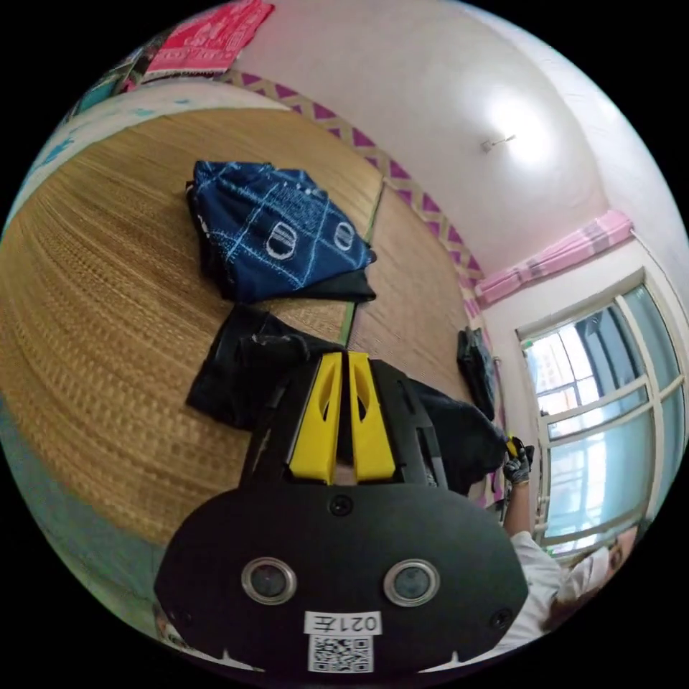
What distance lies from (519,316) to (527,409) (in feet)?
2.97

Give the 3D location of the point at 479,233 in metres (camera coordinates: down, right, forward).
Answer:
(-1.205, 1.342, 1.623)

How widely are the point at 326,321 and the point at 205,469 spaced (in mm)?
311

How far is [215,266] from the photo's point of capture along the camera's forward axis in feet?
0.75

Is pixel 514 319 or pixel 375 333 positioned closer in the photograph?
pixel 375 333

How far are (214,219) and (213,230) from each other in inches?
1.01

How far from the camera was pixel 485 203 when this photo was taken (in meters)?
1.35

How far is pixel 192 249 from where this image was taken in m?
0.24

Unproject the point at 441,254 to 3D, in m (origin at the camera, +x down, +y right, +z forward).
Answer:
(-0.804, 0.771, 1.482)

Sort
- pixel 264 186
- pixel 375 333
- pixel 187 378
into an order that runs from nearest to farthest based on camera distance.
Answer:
1. pixel 187 378
2. pixel 264 186
3. pixel 375 333

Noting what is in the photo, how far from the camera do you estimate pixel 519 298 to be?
159.5cm

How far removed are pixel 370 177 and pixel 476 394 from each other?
147.3cm

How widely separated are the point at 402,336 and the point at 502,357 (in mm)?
1599

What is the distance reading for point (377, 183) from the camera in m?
1.11

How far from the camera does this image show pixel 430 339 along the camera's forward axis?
698 millimetres

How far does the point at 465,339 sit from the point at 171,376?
1.05 metres

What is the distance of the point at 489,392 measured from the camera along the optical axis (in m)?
0.79

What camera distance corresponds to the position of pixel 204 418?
199 mm

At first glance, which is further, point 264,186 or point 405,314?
point 405,314

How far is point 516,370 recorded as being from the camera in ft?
4.59

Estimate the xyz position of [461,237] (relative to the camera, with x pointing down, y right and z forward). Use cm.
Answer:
(-117.7, 116.6, 172.0)

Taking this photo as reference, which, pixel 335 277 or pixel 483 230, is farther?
pixel 483 230

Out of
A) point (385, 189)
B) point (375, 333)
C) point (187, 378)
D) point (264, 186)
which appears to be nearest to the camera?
point (187, 378)
